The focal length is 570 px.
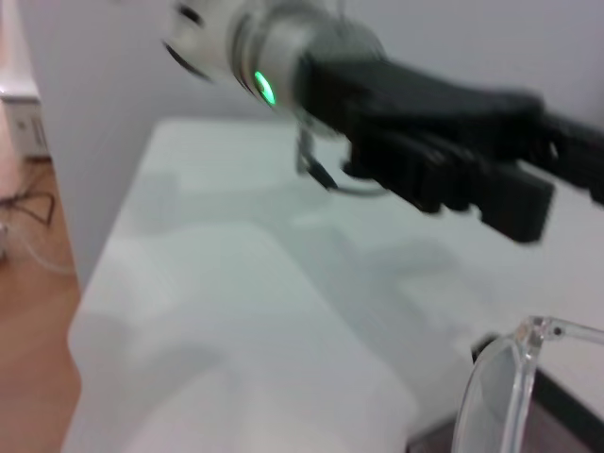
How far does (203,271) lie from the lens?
17.60 inches

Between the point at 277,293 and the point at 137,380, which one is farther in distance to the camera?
the point at 277,293

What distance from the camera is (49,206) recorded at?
4.477ft

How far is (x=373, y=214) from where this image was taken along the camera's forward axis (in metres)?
0.537

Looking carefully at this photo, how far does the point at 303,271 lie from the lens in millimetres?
460

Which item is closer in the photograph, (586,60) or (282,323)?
(282,323)

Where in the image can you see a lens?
(500, 397)

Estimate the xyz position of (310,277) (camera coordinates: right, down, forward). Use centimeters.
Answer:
(0.1, 4.0, 45.4)

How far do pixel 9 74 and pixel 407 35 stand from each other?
1211 millimetres

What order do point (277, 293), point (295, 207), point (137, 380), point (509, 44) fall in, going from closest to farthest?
point (137, 380) < point (277, 293) < point (295, 207) < point (509, 44)

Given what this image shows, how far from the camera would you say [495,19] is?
2.039 feet

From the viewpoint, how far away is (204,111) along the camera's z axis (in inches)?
26.31

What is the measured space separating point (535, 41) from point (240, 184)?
36.6cm

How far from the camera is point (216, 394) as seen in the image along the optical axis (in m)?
0.354

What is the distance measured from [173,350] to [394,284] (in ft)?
0.592

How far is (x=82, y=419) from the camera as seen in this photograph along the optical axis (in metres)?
0.331

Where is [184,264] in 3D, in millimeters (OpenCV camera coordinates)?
(-98, 29, 451)

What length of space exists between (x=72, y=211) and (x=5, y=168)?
34.08 inches
